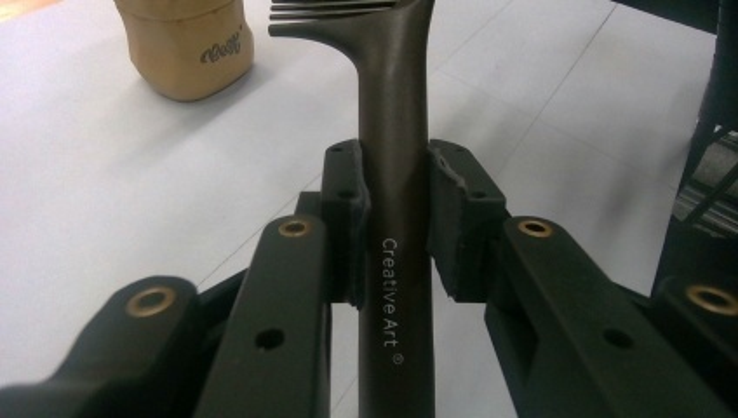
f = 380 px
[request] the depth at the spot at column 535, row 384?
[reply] 64 mm from the camera.
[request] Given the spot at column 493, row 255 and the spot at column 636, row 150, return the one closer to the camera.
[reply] the spot at column 493, row 255
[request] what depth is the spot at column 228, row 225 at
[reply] 218 mm or so.
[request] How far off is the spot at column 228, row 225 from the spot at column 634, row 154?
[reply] I get 294 mm.
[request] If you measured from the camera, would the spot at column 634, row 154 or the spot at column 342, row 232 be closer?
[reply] Looks like the spot at column 342, row 232.
